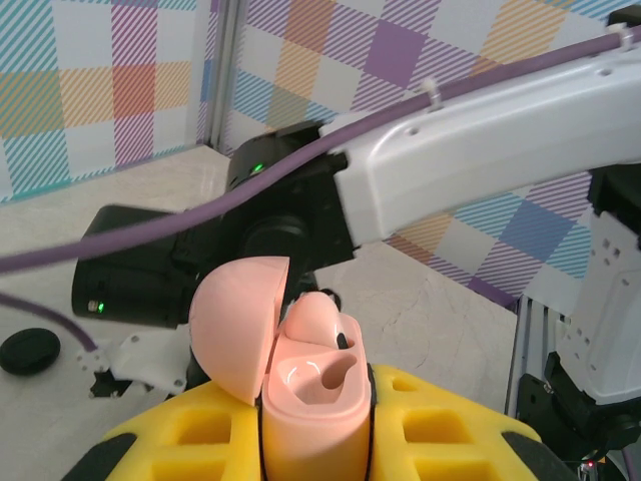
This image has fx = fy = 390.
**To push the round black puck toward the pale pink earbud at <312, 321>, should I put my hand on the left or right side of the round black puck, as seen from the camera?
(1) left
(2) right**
(1) left

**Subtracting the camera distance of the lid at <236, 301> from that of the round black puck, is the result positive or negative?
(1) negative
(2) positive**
(2) positive

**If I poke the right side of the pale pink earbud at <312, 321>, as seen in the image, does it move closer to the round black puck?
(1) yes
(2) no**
(1) yes

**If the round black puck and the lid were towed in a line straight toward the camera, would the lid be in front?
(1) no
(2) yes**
(2) yes

